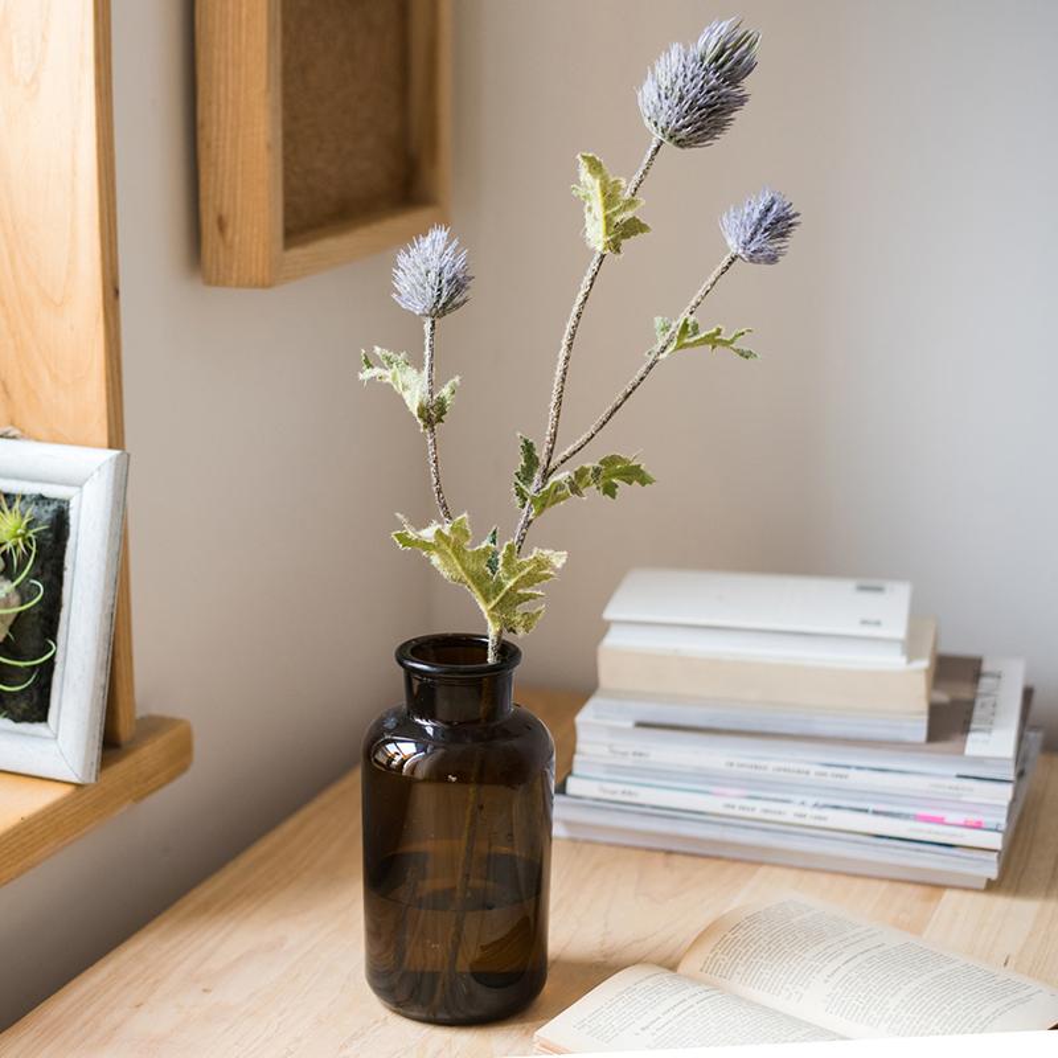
(1) Along whichever side is longest, how long is the stack of book at column 798, row 729, in feet? No need to be exact. Answer in a sentence.
Solution: At its longest, the stack of book at column 798, row 729 measures roughly 1 foot.
(2) How do the brown glass vase and the stack of book at column 798, row 729 compare, which is closer to the camera? Answer in a sentence.
Solution: When the brown glass vase and the stack of book at column 798, row 729 are compared by distance to the camera, the closer is the brown glass vase.
(3) If you measured the longest edge of the brown glass vase and of the green fuzzy leaf at column 487, row 571, which would be greater? Answer in a sentence.
Solution: For the brown glass vase versus the green fuzzy leaf at column 487, row 571, the larger object is the brown glass vase.
